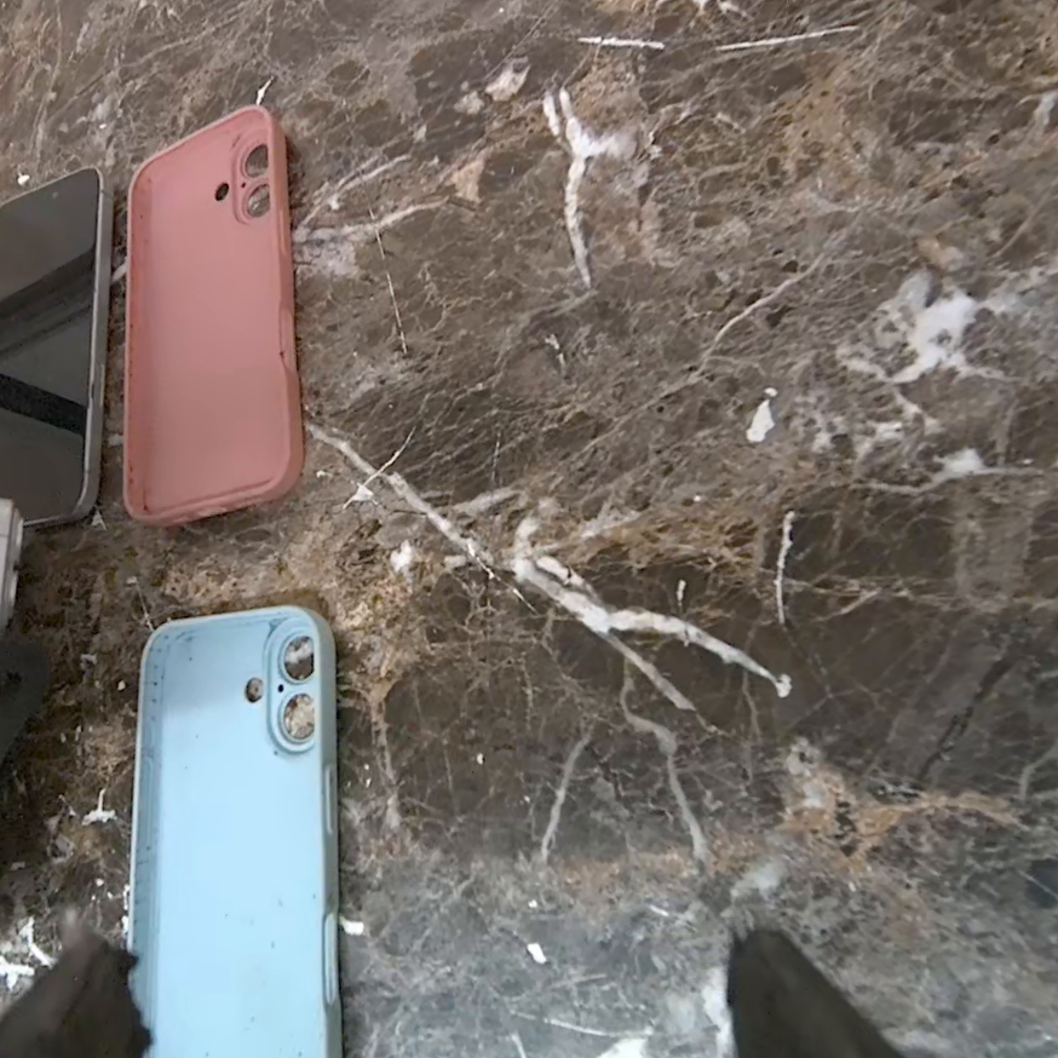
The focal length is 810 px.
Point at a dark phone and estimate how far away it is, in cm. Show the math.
Location: (38, 392)
Opposite edges: (27, 522), (59, 178)
Span in the image = √((59 - 27)² + (522 - 178)²) = 345 px
True span ≈ 14.4 cm
Depth = focal length × true span / span in the image = 810 × 14.4 / 345 = 33.8 cm
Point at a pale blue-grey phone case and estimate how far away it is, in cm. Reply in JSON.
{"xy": [231, 797], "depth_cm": 26.5}
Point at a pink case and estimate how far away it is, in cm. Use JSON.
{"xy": [207, 348], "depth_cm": 31.2}
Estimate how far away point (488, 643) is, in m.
0.24
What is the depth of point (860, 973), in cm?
18.9
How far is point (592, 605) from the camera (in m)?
0.23
